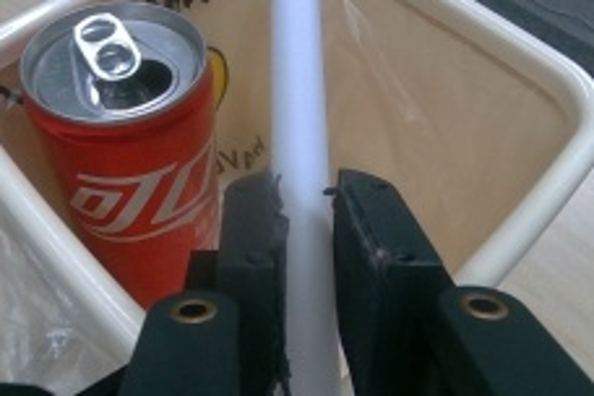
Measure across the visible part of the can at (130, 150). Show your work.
Actual size ≈ 5.1 cm
Endpoints: (59, 182), (215, 114)
Size in the image = sqrt((215 - 59)^2 + (182 - 114)^2) = 170 px
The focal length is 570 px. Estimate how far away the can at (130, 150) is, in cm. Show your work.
Distance = focal length * actual size / size in the image = 570 * 5.1 / 170 = 17.1 cm
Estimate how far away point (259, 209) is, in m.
0.090
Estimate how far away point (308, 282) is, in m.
0.092
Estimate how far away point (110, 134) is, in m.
0.154
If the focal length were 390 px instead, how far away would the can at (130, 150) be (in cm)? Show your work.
Distance = focal length * actual size / size in the image = 390 * 5.1 / 170 = 11.7 cm
